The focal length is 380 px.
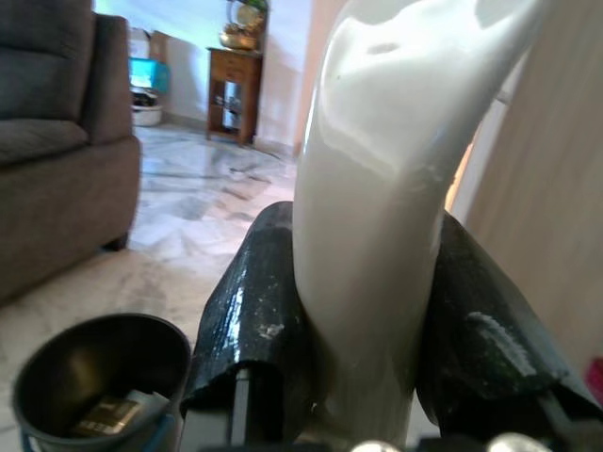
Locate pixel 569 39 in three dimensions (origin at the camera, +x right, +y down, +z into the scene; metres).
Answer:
(0.573, -0.394, 0.815)

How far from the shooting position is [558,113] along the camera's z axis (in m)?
0.845

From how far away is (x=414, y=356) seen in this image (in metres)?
0.063

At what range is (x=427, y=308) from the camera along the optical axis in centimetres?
6.1

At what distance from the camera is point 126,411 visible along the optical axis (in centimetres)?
81.8

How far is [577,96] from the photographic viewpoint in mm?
829

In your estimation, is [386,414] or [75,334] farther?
[75,334]

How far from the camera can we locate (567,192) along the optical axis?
876mm

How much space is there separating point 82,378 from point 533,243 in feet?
3.576

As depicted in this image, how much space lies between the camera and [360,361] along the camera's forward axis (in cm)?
6.0

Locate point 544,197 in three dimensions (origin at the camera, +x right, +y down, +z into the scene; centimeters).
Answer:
(57.2, -6.3, 89.7)

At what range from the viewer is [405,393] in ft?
0.219

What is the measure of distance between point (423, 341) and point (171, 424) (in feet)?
2.416

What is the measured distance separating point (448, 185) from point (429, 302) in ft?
0.062

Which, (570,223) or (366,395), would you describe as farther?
(570,223)

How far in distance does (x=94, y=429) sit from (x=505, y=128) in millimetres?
1109

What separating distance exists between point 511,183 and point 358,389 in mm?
992

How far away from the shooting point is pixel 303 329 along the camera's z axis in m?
0.057

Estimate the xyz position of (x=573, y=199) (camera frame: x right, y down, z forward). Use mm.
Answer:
(626, -57, 877)

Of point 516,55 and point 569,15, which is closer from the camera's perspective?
point 516,55
